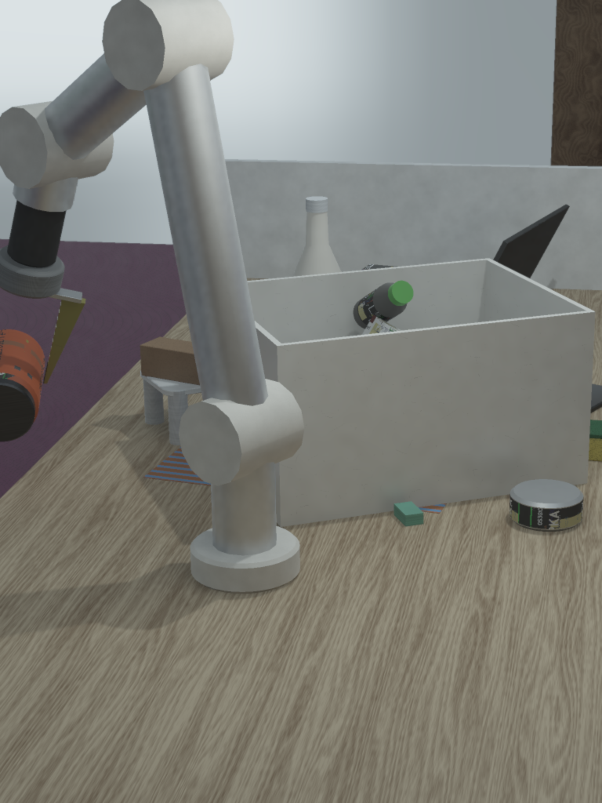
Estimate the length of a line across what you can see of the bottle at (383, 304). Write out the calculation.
True span ≈ 4.2 cm
Edges: (374, 290), (393, 318)
Span in the image = sqrt((393 - 374)^2 + (318 - 290)^2) = 34 px
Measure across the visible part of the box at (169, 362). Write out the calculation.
True span ≈ 5.8 cm
Edges: (167, 379), (174, 339)
Span in the image = sqrt((174 - 167)^2 + (379 - 339)^2) = 41 px
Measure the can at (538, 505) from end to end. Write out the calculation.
True span ≈ 8.3 cm
Edges: (509, 505), (582, 505)
Span in the image = 582 - 509 = 73 px
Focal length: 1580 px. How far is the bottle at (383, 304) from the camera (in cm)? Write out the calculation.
Depth = focal length * true span / span in the image = 1580 * 4.2 / 34 = 195.2 cm
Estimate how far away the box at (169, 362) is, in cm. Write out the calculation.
Depth = focal length * true span / span in the image = 1580 * 5.8 / 41 = 223.5 cm
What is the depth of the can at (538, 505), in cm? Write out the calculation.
Depth = focal length * true span / span in the image = 1580 * 8.3 / 73 = 179.6 cm
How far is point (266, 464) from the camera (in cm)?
166.2
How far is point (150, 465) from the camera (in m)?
2.04
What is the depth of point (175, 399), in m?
2.09
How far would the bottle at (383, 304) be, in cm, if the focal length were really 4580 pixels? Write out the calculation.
Depth = focal length * true span / span in the image = 4580 * 4.2 / 34 = 565.8 cm
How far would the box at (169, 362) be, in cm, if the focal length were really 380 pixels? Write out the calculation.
Depth = focal length * true span / span in the image = 380 * 5.8 / 41 = 53.8 cm
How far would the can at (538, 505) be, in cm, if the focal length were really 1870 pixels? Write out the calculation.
Depth = focal length * true span / span in the image = 1870 * 8.3 / 73 = 212.6 cm
